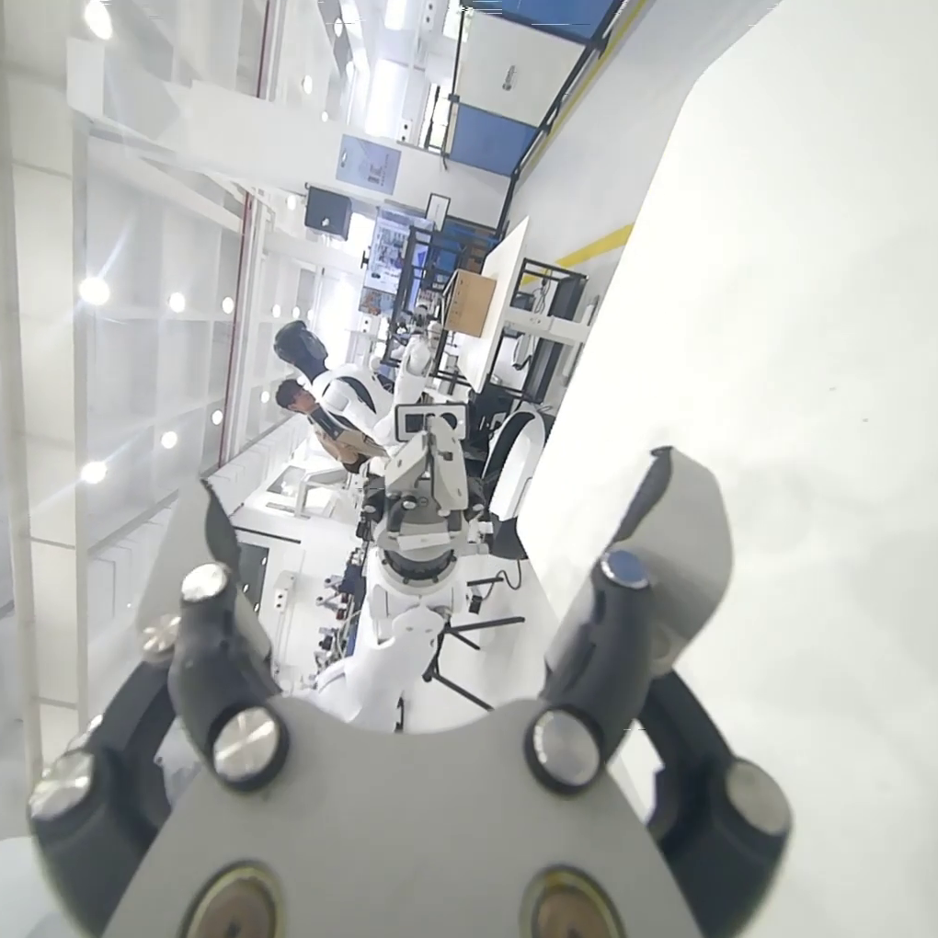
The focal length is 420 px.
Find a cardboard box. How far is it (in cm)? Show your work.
Position in the image: (469, 291)
Opposite edges: (457, 331), (474, 273)
Apparent size = √((474 − 457)² + (331 − 273)²) = 60 px
Physical size ≈ 21.9 cm
Distance = focal length × physical size ÷ apparent size = 420 × 21.9 ÷ 60 = 153.3 cm
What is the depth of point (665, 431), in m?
0.358
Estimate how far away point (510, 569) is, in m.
2.702
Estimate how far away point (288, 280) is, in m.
5.493
